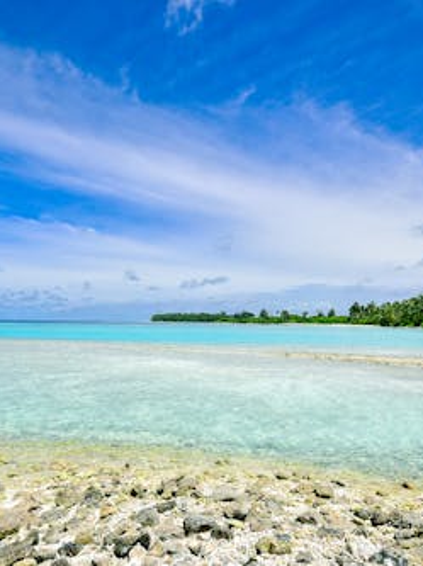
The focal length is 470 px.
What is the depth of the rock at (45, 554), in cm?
569.1
